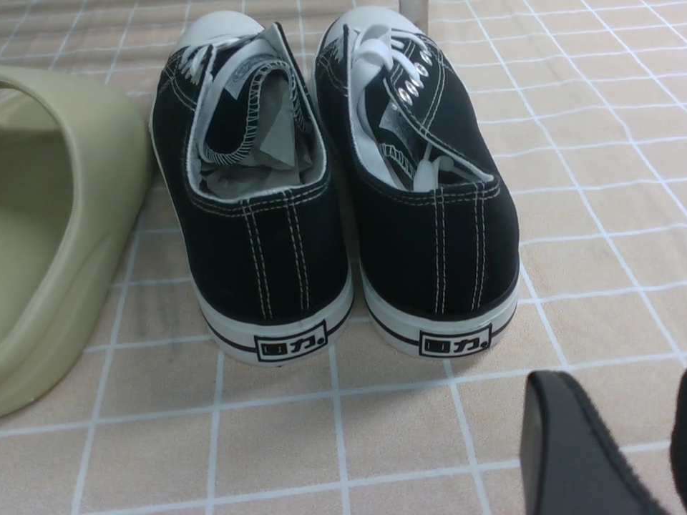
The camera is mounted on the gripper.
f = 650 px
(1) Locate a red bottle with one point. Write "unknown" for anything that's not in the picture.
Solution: unknown
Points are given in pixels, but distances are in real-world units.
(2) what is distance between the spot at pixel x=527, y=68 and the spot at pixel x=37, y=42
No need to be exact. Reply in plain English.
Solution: Close to 41 centimetres.
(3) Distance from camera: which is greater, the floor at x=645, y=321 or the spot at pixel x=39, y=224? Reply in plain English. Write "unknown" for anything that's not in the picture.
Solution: The spot at pixel x=39, y=224, it's more distant.
